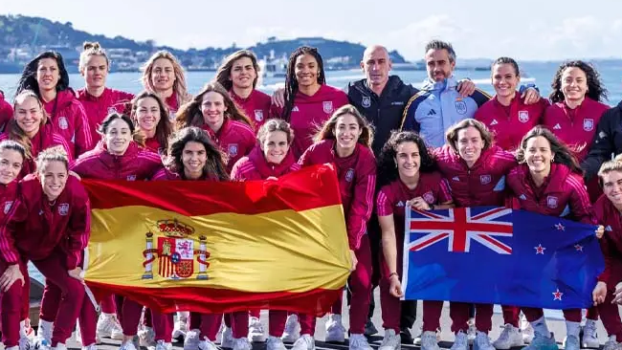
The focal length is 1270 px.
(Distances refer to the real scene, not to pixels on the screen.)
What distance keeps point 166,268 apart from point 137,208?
0.47m

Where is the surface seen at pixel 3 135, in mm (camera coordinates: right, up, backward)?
(-2150, 278, -8776)

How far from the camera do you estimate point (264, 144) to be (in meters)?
8.93

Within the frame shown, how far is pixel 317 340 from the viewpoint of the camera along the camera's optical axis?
945 cm

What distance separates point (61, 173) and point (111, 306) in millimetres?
1745

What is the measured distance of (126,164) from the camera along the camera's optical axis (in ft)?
29.3

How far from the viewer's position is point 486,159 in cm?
888

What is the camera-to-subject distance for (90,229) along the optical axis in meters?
8.71

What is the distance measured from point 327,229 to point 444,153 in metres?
0.98

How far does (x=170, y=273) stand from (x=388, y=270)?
1.53 m

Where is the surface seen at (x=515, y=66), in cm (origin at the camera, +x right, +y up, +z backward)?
(154, 82, -962)

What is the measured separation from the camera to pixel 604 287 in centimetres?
865

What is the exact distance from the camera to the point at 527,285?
897 centimetres

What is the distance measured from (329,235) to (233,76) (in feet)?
5.92

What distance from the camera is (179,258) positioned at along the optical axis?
29.2 ft

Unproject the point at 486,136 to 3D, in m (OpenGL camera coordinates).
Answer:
(1.21, 0.27, -8.82)

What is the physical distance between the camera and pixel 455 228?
903cm

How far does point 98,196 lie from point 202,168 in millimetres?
758
